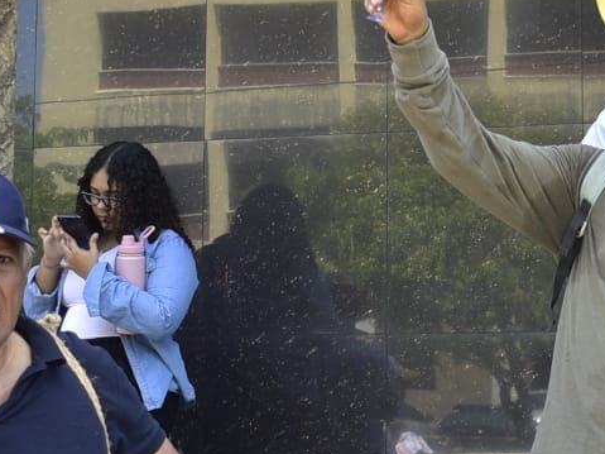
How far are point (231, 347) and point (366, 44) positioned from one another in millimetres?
1246

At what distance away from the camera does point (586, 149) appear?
13.3ft

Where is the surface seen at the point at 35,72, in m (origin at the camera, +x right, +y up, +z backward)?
(-1.06, 0.62, -6.51)

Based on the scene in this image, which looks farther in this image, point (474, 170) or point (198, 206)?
point (198, 206)

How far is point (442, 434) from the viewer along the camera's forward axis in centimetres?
582

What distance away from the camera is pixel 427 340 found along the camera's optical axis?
19.3 ft

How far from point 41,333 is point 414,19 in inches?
43.9

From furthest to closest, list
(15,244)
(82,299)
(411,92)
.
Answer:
(82,299) > (411,92) > (15,244)

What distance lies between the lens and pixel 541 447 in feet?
12.3

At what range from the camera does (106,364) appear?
3.37m

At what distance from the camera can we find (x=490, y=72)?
5.88 meters

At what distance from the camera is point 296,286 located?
6101mm

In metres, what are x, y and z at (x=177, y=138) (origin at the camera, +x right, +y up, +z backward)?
(-0.48, 0.34, -6.28)

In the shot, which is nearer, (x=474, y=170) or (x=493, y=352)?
(x=474, y=170)

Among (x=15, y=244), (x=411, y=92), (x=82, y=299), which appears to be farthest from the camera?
(x=82, y=299)

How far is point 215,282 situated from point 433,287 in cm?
86

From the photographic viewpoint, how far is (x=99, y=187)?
602 centimetres

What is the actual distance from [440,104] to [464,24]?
7.25 ft

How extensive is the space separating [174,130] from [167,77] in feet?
0.70

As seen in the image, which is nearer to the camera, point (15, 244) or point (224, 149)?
point (15, 244)

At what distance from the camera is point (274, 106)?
20.2ft

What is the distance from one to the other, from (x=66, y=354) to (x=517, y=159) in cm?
126

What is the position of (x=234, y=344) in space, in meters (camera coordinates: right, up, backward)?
(-0.26, -0.44, -6.16)
